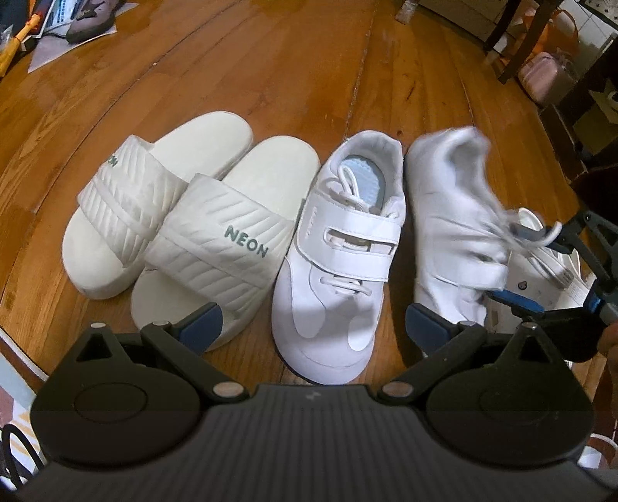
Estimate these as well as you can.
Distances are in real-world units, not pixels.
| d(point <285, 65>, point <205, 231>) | 15.3 in. |
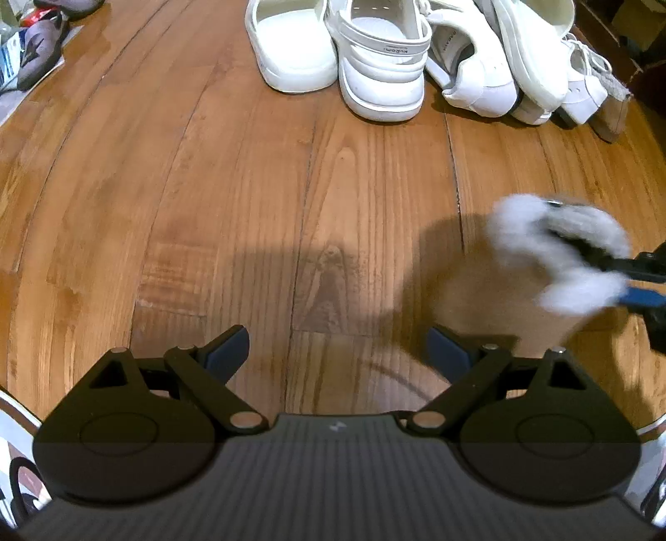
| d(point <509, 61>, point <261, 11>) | 11.7 in. |
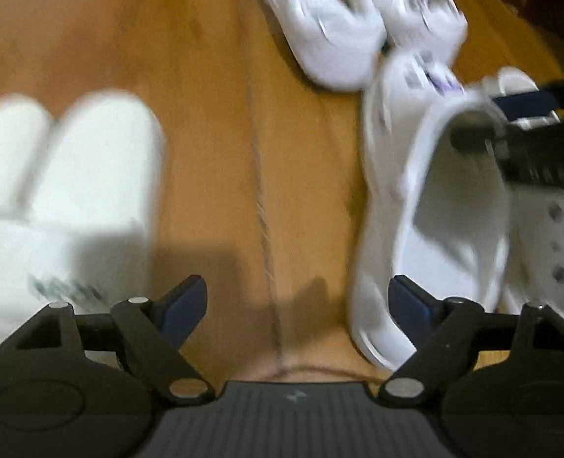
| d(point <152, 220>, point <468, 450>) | 10.0 in. |
